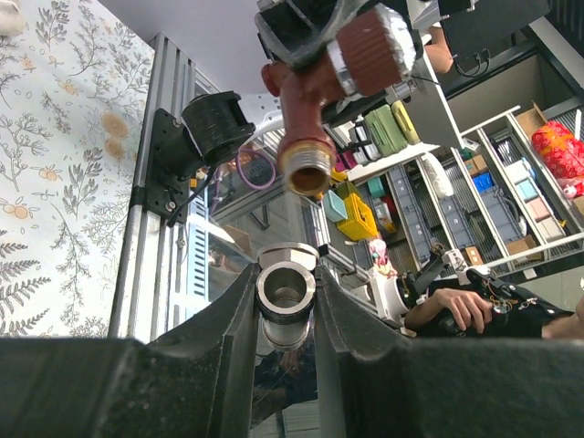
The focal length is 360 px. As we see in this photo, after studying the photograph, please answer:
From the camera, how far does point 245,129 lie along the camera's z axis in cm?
47.5

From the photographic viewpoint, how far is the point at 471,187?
399.3 cm

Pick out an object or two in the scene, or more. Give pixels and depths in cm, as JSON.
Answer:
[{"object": "short metal fitting", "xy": [286, 285], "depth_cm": 13.1}]

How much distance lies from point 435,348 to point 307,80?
6.72 inches

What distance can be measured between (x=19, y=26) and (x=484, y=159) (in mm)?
4459

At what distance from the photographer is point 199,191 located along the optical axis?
0.53 meters

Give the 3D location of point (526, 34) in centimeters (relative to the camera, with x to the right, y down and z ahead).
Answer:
(297.4, -242.3, 447.8)

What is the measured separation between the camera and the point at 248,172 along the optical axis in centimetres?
76.6

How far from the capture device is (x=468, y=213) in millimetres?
3992

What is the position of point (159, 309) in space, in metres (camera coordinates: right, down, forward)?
(-0.164, 0.104, 0.428)

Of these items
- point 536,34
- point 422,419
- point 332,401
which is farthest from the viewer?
point 536,34

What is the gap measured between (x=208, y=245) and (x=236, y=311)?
1.553 feet

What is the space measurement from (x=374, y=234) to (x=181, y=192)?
3583mm

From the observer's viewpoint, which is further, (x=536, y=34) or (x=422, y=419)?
(x=536, y=34)

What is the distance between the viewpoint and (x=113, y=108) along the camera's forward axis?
0.50 m

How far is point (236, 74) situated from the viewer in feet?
2.62

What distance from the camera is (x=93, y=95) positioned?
47.8 cm

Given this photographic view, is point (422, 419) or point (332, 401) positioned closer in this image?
point (422, 419)
